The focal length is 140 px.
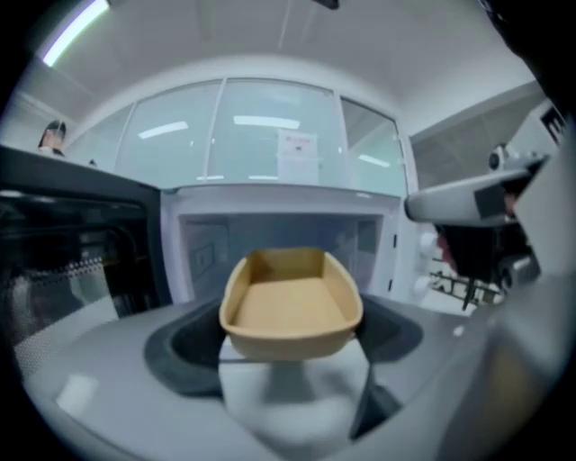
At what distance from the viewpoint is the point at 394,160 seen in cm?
121.7

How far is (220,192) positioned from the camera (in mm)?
131

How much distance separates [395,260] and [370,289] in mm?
66

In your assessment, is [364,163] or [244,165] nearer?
[244,165]

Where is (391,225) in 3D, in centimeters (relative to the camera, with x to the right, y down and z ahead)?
(16.4, -0.9, 18.6)

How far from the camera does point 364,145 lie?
3.714ft

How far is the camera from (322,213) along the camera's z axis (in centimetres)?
16.3

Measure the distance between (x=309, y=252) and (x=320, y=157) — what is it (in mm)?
1039

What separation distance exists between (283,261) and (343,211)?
0.095 m

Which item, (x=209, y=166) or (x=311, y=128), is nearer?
(x=209, y=166)

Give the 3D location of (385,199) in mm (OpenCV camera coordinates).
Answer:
(145, -47, 176)

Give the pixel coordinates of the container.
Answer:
(291, 302)

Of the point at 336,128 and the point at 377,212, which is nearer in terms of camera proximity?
the point at 377,212

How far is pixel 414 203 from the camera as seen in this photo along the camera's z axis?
8.2 centimetres

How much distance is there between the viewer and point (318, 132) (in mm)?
957

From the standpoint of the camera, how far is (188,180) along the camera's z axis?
31.45 inches

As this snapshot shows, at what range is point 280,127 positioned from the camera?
0.899 meters

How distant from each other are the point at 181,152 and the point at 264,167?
652 millimetres
